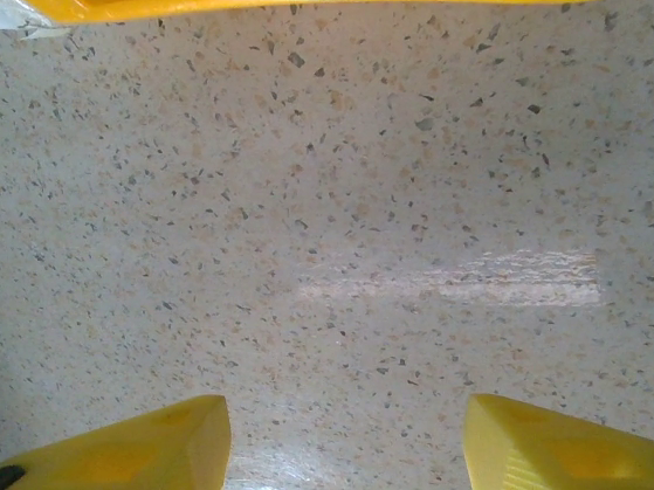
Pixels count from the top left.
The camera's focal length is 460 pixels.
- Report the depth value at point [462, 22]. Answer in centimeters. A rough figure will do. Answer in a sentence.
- Measured from the camera, point [462, 22] is 11cm away.
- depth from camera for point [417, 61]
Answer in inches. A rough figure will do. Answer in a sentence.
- The camera sees point [417, 61] at a depth of 5in.
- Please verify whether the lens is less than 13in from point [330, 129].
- yes
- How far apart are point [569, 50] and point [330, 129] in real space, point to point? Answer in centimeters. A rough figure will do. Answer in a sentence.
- The distance separating point [569, 50] and point [330, 129] is roughly 6cm.
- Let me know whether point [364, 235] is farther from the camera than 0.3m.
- no
